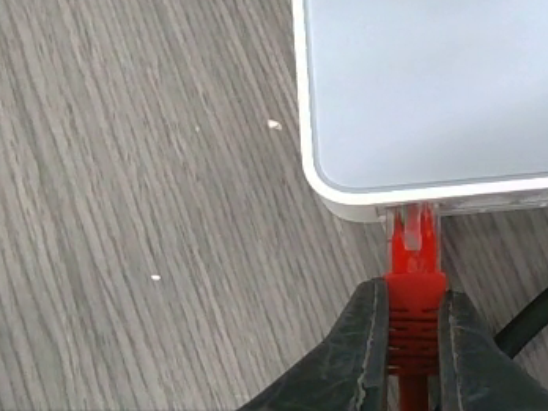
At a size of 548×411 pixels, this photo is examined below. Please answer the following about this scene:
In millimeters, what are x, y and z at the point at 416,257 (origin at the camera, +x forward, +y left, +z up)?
(138, -29, -11)

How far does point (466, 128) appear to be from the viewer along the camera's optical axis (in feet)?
0.443

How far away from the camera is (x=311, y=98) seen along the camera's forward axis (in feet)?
0.468

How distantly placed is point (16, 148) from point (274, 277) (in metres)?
0.071

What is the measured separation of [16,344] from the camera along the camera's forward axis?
17.3 centimetres

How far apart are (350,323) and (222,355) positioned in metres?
0.052

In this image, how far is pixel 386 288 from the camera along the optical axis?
136mm

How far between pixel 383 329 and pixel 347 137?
0.140ft

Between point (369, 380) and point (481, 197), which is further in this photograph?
point (481, 197)

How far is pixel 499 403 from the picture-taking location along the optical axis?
0.079 meters

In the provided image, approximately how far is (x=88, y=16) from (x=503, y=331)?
0.421 feet

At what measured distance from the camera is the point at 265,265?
0.538ft

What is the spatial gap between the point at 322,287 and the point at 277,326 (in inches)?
0.53

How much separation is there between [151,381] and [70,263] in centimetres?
3.4

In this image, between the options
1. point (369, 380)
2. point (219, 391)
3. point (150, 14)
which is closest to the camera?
point (369, 380)

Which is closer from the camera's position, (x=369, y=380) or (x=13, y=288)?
(x=369, y=380)

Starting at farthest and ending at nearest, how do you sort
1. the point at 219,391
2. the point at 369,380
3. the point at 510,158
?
the point at 219,391 → the point at 510,158 → the point at 369,380

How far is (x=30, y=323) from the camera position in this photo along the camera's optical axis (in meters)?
0.173

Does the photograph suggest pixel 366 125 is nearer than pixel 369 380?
No

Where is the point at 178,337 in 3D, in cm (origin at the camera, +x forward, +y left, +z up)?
(16.5, 2.1, -3.1)

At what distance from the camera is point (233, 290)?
6.47 inches

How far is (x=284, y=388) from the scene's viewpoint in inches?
3.60

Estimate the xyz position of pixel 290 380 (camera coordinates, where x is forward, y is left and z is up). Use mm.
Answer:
(94, -3, -24)
